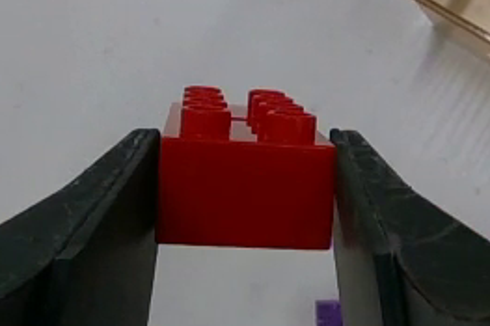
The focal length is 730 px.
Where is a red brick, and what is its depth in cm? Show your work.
Location: (246, 190)
Opposite edges: (159, 164), (334, 171)
Span in pixels = √((334 - 159)² + (171 - 164)²) = 175 px
Physical span ≈ 2.9 cm
Depth = focal length × physical span / span in pixels = 730 × 2.9 / 175 = 12.1 cm
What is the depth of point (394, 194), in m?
0.104
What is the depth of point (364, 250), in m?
0.088
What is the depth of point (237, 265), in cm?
34.5
